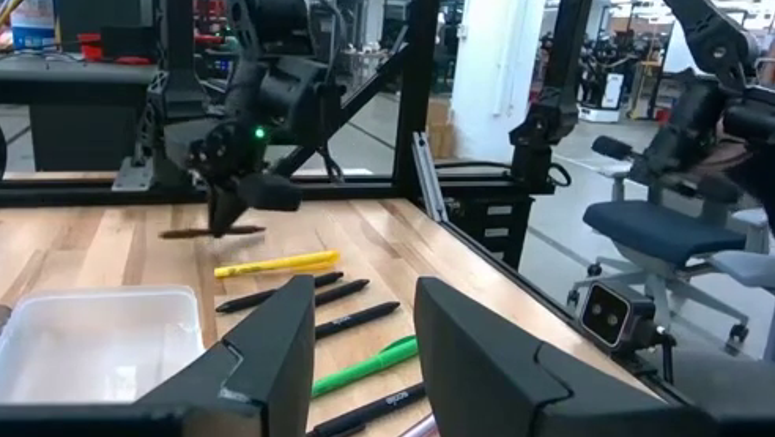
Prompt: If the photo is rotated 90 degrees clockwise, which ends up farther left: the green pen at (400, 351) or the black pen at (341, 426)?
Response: The black pen

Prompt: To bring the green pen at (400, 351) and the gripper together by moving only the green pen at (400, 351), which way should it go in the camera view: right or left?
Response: Left

